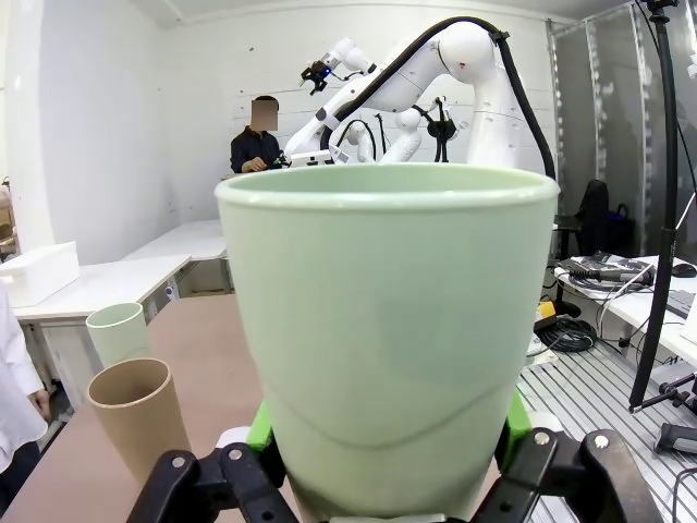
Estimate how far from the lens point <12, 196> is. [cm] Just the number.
142.8

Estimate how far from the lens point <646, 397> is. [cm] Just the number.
61.1

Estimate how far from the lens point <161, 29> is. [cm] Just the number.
271.7

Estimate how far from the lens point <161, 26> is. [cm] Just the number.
272.4

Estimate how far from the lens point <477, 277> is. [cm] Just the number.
6.3

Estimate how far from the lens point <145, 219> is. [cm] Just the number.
261.1

